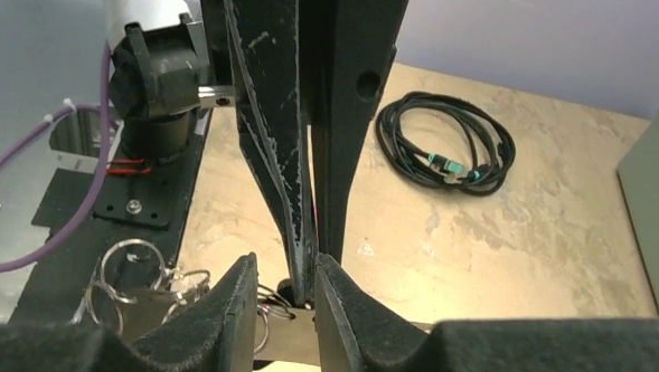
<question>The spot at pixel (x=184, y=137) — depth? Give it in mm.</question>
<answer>About 480 millimeters from the camera.</answer>
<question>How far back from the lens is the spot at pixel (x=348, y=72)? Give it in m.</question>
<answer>Estimated at 0.149 meters.</answer>
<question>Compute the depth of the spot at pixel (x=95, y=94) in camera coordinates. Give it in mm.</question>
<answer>It's about 517 millimeters away.</answer>
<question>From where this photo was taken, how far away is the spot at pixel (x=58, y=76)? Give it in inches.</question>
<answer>20.4 inches from the camera.</answer>
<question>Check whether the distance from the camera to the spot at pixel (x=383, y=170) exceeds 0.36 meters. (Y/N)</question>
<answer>Y</answer>
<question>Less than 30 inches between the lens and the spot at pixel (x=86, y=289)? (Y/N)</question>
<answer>Y</answer>
